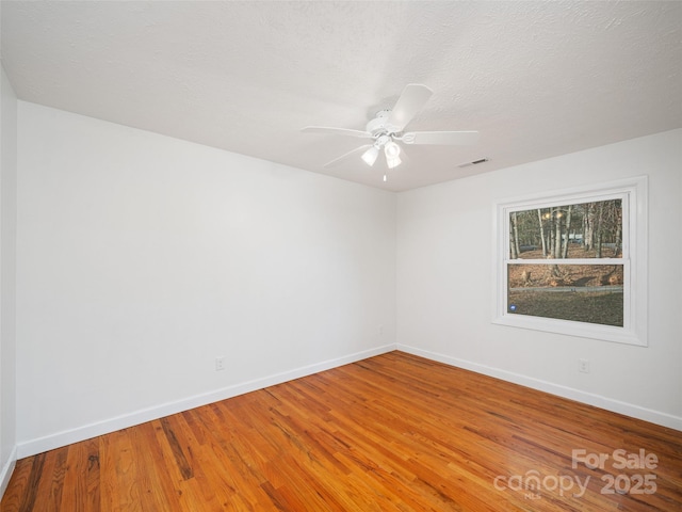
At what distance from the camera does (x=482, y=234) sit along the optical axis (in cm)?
361

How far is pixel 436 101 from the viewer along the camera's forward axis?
1.99m

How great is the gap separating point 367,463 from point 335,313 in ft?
6.44

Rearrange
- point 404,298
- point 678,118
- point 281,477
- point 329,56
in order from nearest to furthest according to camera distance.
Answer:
point 329,56
point 281,477
point 678,118
point 404,298

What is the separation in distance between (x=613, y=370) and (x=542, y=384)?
2.05 feet

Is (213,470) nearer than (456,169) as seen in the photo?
Yes

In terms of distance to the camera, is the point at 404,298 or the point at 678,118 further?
the point at 404,298

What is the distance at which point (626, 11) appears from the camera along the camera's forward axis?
4.23 ft

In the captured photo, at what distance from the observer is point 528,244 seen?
337cm

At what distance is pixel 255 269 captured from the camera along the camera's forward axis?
10.3ft

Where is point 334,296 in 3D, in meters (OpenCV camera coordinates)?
(-0.09, 0.52, 3.81)

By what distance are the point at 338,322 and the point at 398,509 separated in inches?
91.3

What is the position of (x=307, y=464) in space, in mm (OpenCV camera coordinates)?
(-226, 1401, 1968)

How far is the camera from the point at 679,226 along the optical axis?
238 centimetres

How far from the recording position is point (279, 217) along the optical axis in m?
3.33

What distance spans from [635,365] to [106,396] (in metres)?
4.46

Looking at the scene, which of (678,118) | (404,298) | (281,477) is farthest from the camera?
(404,298)

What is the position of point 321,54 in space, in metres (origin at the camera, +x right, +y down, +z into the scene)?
(-0.10, -1.07, 1.56)

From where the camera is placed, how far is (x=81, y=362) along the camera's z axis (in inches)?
87.3

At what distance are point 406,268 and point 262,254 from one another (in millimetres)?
2235

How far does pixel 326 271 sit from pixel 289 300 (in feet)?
2.06

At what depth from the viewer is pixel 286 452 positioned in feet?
6.84

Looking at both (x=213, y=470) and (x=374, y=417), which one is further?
(x=374, y=417)
